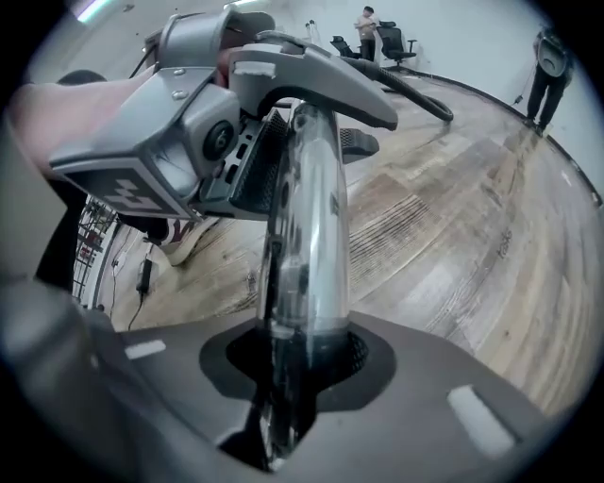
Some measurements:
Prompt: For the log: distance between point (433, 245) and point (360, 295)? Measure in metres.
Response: 0.153 m

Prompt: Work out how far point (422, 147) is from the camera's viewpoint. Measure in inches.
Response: 12.1 in

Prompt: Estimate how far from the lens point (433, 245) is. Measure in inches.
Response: 7.6 in

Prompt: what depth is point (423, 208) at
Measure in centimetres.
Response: 22.8 cm

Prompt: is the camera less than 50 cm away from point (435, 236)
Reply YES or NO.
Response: YES

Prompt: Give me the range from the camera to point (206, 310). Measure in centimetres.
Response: 24.1 cm

